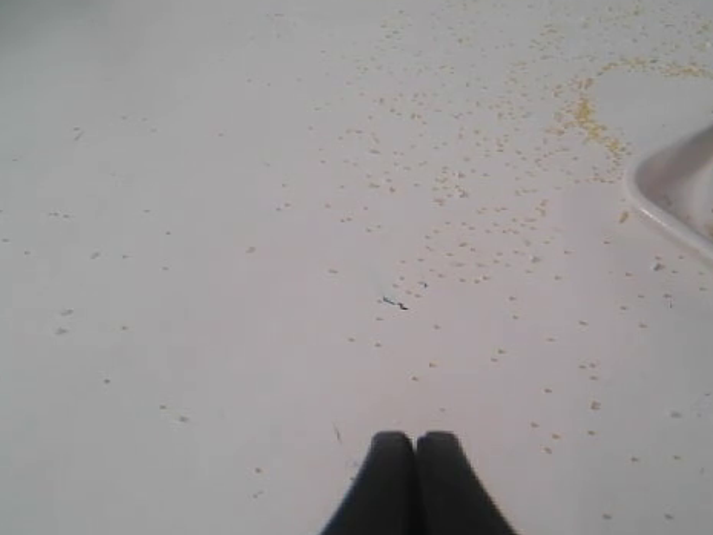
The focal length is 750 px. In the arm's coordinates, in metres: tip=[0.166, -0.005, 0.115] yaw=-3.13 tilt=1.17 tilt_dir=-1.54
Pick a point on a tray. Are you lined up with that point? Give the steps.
Tray: at (683, 206)
Going straight down, the gripper lands: below the picture
Offset right in the picture ≈ 0.120 m
Offset up in the picture ≈ 0.211 m
Picture right, in the arm's axes = (cos(yaw), sin(yaw)) = (cos(-3.13), sin(-3.13)) = (-1.000, -0.012)
Picture up, in the arm's axes = (-sin(yaw), cos(yaw)) = (0.012, -1.000)
Move = offset right * picture right + offset up * picture up = 0.120 * (-1.000, -0.012) + 0.211 * (0.012, -1.000) = (-0.117, -0.212) m
Goal = tip + move = (0.166, -0.005) + (-0.117, -0.212) = (0.049, -0.217) m
Distance to move = sqrt((-0.117)^2 + (-0.212)^2) = 0.242 m
Lined up (within 0.02 m)? 0.242 >= 0.02, so no
